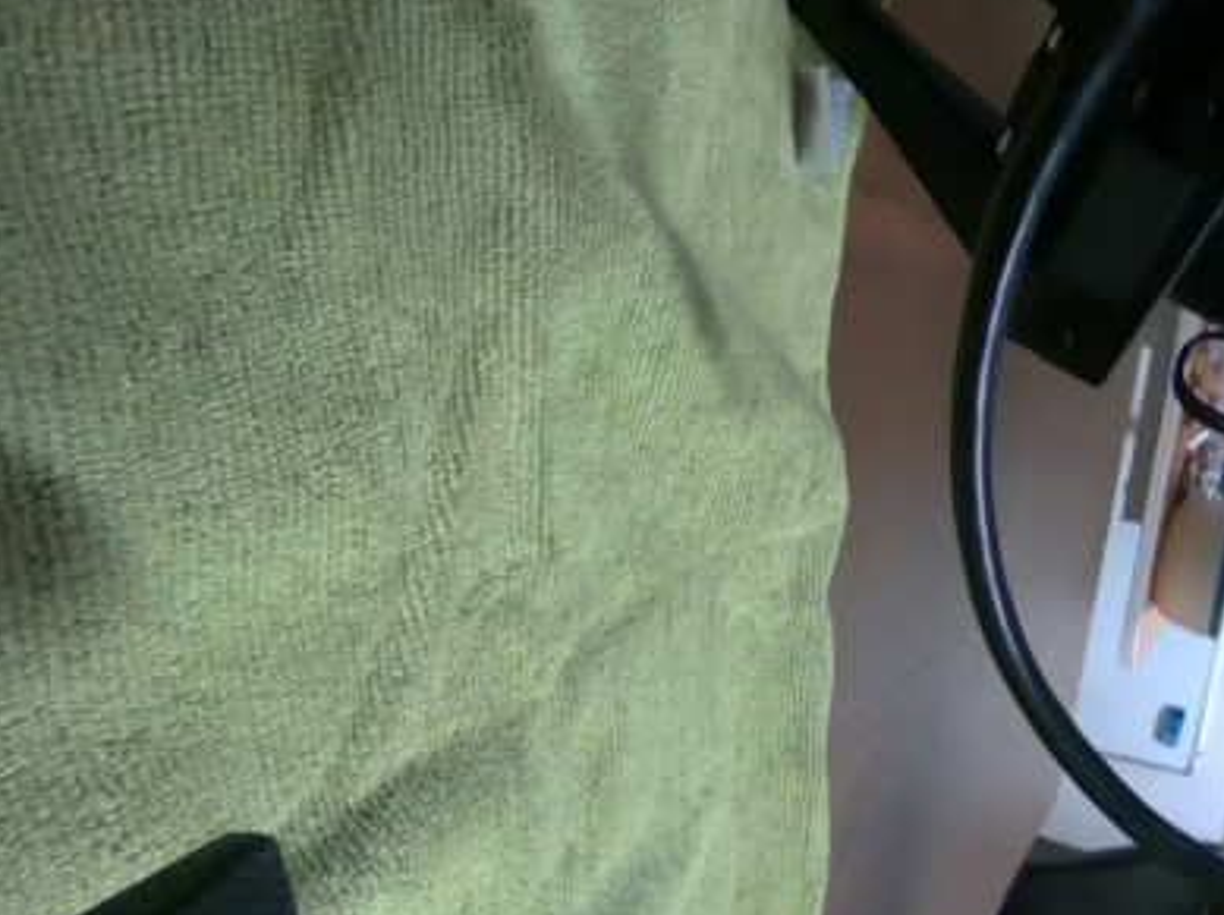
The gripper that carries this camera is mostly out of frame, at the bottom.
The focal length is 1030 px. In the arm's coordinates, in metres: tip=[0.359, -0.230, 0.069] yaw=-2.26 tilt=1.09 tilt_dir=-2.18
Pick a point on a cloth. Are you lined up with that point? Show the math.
Cloth: at (284, 451)
Spot straight below the gripper: (184, 667)
Error right in the picture: about 0.020 m
Error up in the picture: about 0.023 m
Picture right, in the arm's axes = (cos(yaw), sin(yaw)) = (cos(-2.26), sin(-2.26)) = (-0.636, -0.772)
Picture up, in the arm's axes = (-sin(yaw), cos(yaw)) = (0.772, -0.636)
Move = error right * picture right + error up * picture up = 0.020 * (-0.636, -0.772) + 0.023 * (0.772, -0.636) = (0.005, -0.030) m
Goal = tip + move = (0.359, -0.230) + (0.005, -0.030) = (0.364, -0.260) m
Distance to move = sqrt(0.005^2 + (-0.030)^2) = 0.030 m
Lined up (within 0.02 m)? 0.030 >= 0.02, so no
